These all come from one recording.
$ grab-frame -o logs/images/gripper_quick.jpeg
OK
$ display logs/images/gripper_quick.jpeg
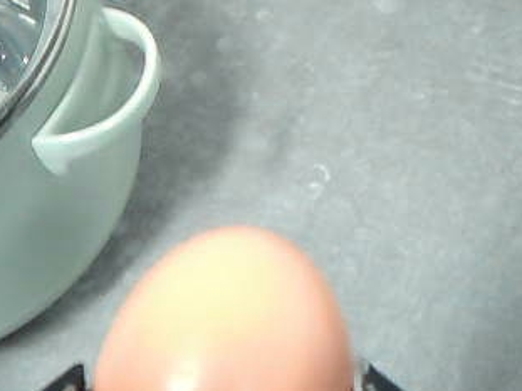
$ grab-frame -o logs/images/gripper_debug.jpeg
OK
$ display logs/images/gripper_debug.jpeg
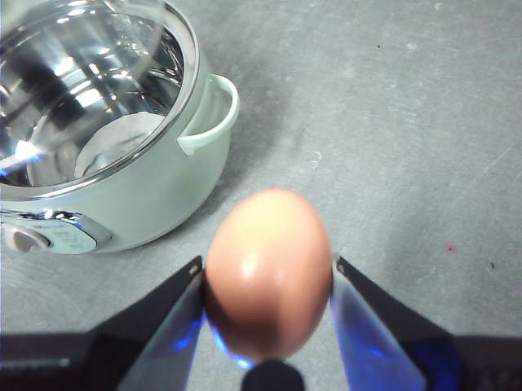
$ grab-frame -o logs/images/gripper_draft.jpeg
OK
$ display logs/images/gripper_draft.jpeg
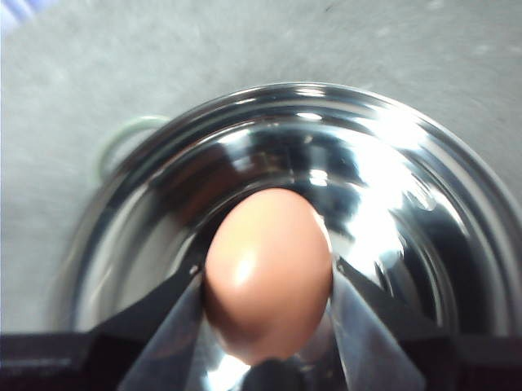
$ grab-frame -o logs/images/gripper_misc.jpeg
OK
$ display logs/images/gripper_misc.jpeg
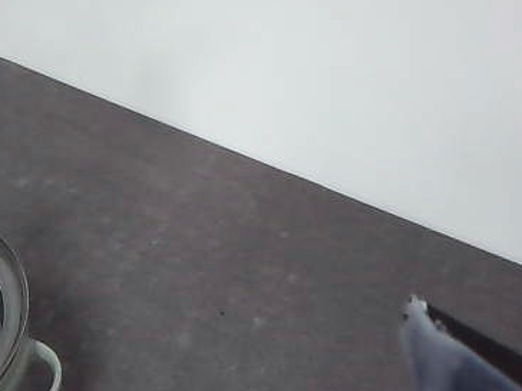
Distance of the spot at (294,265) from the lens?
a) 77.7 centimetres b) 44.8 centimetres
a)
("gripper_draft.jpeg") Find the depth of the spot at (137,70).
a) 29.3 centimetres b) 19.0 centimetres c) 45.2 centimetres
c)
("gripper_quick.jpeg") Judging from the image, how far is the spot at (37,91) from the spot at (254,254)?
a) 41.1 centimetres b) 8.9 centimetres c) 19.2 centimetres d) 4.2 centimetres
c)
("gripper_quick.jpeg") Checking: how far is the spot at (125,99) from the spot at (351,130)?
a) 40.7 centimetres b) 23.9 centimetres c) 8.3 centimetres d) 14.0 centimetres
d)
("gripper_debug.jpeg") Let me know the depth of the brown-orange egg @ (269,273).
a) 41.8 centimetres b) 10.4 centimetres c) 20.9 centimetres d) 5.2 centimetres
b)
